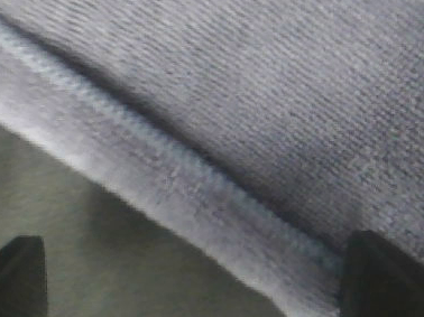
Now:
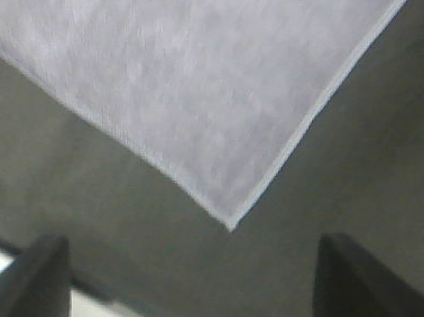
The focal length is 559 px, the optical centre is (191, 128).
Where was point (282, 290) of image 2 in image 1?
out of view
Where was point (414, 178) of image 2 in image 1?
out of view
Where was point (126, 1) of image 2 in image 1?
out of view
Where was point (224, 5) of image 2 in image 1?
out of view
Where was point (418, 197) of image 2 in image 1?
out of view
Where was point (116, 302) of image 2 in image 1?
out of view
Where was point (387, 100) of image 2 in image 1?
out of view
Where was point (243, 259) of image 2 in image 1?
out of view
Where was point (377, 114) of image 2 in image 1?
out of view
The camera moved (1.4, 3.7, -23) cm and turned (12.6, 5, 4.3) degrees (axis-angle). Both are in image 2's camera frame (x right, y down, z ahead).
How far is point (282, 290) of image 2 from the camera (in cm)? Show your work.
Same point in image 1: out of view, so can't triangulate
Depth by eye ≈ 36.8 cm
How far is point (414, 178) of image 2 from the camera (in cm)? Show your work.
Same point in image 1: out of view, so can't triangulate
Depth by eye ≈ 35.4 cm
